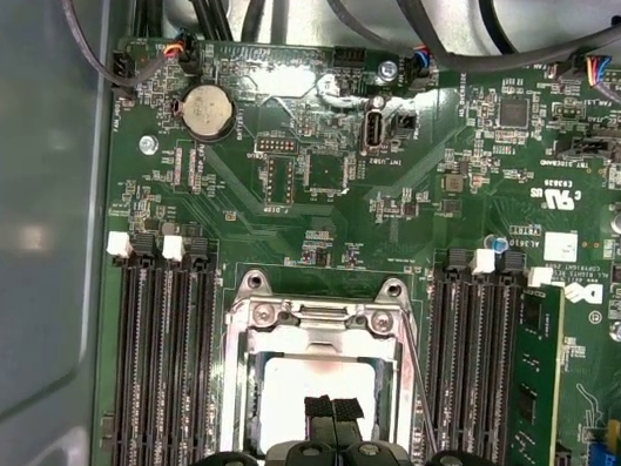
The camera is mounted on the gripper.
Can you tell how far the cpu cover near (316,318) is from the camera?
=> about 181 mm
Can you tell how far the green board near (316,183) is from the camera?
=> about 187 mm
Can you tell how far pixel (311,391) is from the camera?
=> about 175 mm
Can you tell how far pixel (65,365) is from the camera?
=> about 167 mm
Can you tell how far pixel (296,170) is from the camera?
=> about 187 mm
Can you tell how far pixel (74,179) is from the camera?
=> about 166 mm
